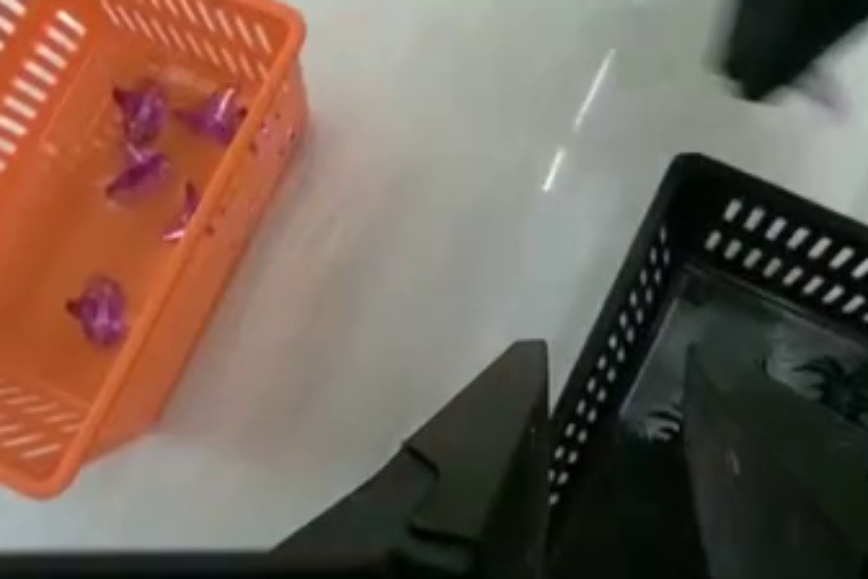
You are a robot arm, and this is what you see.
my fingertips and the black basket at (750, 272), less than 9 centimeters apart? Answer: No.
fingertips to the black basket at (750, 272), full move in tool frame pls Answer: Right 5.7 centimeters, down 5.0 centimeters, forward 15.6 centimeters.
